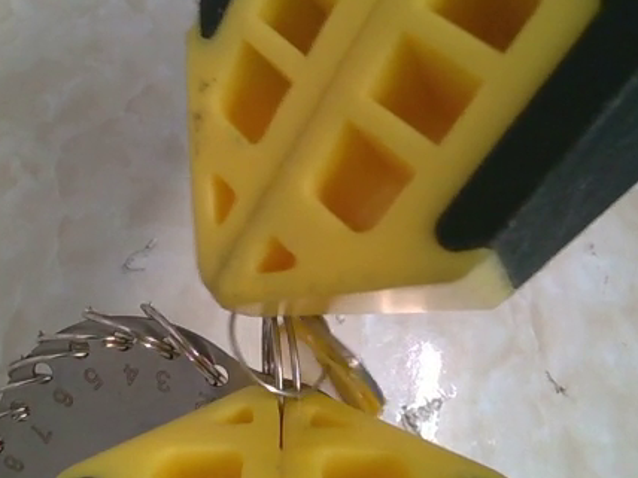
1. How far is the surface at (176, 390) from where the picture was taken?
It's about 0.110 m away.
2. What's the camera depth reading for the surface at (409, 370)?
Approximately 0.219 m.
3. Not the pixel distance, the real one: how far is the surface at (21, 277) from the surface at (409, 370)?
I'd say 0.139 m.
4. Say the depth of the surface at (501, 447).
About 0.217 m.
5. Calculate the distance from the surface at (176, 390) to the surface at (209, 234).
0.045 m or so.
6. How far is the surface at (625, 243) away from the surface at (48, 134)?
Straight line: 0.256 m.
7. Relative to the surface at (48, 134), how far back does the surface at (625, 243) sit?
Just about 0.065 m.
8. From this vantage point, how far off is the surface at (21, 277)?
Estimated at 0.190 m.
